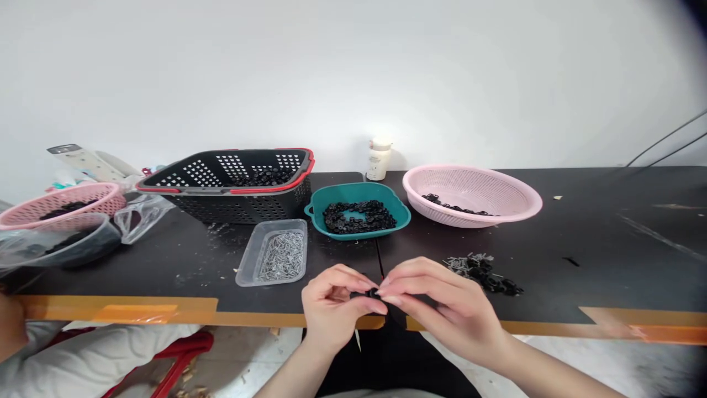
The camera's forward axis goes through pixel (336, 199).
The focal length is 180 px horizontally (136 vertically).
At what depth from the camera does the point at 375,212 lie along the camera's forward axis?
45.9cm

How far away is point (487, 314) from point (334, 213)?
38.1 centimetres

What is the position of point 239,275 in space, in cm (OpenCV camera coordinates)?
(-16.8, 17.4, 30.5)

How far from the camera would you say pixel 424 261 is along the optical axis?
0.172 m

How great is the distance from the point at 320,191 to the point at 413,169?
28.4 cm

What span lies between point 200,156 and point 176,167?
8.5 centimetres

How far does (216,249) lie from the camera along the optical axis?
418mm

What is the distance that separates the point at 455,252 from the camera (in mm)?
463

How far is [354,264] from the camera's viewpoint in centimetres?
36.2

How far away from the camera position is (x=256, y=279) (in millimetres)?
329

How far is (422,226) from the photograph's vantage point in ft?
1.510

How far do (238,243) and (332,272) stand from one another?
0.357 m

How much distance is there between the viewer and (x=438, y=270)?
162mm

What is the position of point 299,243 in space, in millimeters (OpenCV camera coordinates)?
(-83, 134, 398)

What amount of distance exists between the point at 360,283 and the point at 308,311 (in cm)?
6.9

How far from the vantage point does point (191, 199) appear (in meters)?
0.396

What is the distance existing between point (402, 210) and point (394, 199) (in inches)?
2.02

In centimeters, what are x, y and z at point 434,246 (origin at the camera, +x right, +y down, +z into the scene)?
(25.9, 16.6, 46.5)

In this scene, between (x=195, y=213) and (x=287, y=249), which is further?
(x=195, y=213)
